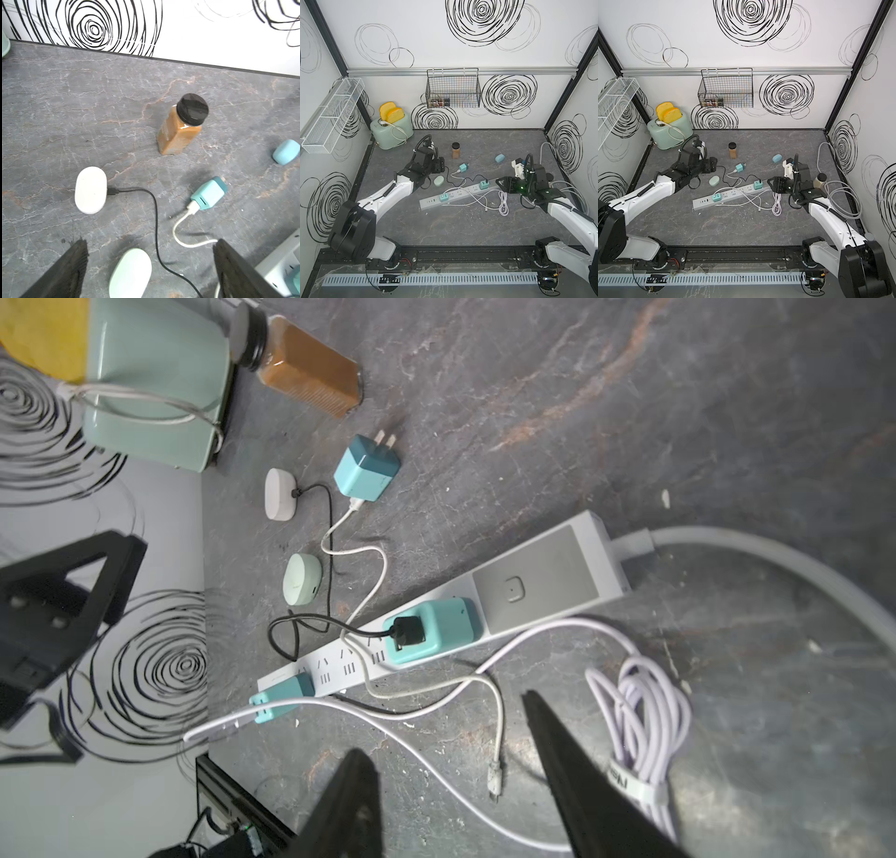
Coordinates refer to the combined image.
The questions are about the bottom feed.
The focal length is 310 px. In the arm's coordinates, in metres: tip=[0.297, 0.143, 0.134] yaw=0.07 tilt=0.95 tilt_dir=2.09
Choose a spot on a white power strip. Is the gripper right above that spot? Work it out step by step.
White power strip: pixel (534, 578)
Going straight down, the gripper lands at: (551, 729)
Offset right in the image ≈ 0.008 m, ignoring height (the point only appears left of the landing spot because of the viewpoint)
Offset up in the image ≈ 0.079 m
Image right, in the arm's axes = (cos(yaw), sin(yaw)) = (cos(0.07), sin(0.07)) = (0.998, 0.070)
Image up, in the arm's axes = (-sin(yaw), cos(yaw)) = (-0.070, 0.998)
Move = offset right × image right + offset up × image up = 0.008 × (0.998, 0.070) + 0.079 × (-0.070, 0.998) = (0.002, 0.079) m
Goal = tip + move = (0.297, 0.143) + (0.002, 0.079) = (0.299, 0.222) m
Length of the move = √(0.002² + 0.079²) = 0.079 m
Lined up (within 0.02 m)? 0.079 ≥ 0.02, so no
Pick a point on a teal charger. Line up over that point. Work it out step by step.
Teal charger: pixel (427, 630)
Going straight down, the gripper lands at: (551, 729)
Offset right in the image ≈ -0.054 m
Offset up in the image ≈ 0.052 m
Image right, in the arm's axes = (cos(yaw), sin(yaw)) = (cos(0.07), sin(0.07)) = (0.998, 0.070)
Image up, in the arm's axes = (-sin(yaw), cos(yaw)) = (-0.070, 0.998)
Move = offset right × image right + offset up × image up = -0.054 × (0.998, 0.070) + 0.052 × (-0.070, 0.998) = (-0.058, 0.048) m
Goal = tip + move = (0.297, 0.143) + (-0.058, 0.048) = (0.239, 0.191) m
Length of the move = √((-0.058)² + 0.048²) = 0.075 m
Lined up before moving (within 0.02 m)? 0.075 ≥ 0.02, so no
